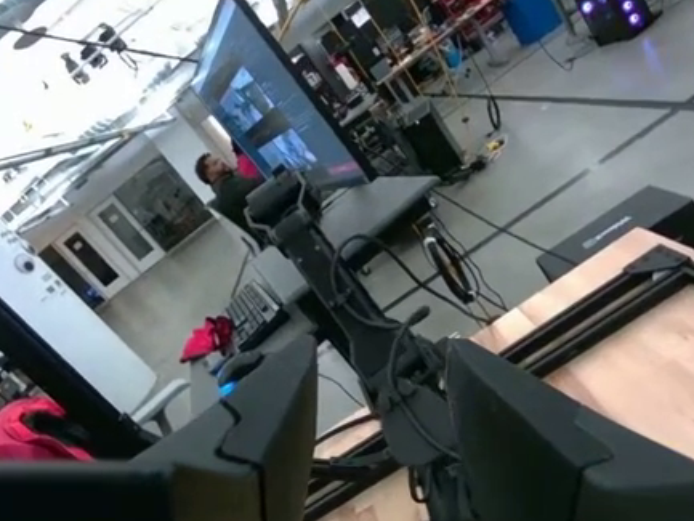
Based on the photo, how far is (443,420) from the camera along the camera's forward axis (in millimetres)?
434

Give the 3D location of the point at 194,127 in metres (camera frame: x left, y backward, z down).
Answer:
(1.458, -4.959, -1.270)

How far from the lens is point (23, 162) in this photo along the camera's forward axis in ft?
14.25

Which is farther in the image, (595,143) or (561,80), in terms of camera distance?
(561,80)

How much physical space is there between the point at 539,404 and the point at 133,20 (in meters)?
5.13

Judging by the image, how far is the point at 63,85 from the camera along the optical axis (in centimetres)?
435.6

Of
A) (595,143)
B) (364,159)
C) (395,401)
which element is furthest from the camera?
(595,143)

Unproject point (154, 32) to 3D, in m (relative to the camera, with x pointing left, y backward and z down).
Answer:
(1.713, -4.605, -2.024)

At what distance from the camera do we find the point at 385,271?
11.736 feet

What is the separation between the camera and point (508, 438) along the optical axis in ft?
0.25

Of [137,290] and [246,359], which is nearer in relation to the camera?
[246,359]

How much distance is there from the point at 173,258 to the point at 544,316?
16.750 ft

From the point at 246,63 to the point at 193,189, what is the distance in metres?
4.26

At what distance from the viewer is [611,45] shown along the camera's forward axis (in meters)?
4.64

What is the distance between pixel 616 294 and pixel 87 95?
483.2 centimetres

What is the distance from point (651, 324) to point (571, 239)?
1.69 meters

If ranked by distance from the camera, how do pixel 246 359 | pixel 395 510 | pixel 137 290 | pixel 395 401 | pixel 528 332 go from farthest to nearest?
1. pixel 137 290
2. pixel 246 359
3. pixel 528 332
4. pixel 395 510
5. pixel 395 401

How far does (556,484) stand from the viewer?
62mm

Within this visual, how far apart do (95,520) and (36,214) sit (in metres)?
5.37

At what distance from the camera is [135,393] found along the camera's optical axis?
4.16m

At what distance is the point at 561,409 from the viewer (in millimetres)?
72

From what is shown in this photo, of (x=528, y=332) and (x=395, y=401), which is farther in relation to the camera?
(x=528, y=332)

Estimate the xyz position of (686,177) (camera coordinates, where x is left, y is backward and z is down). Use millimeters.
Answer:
(-1574, -2447, -386)
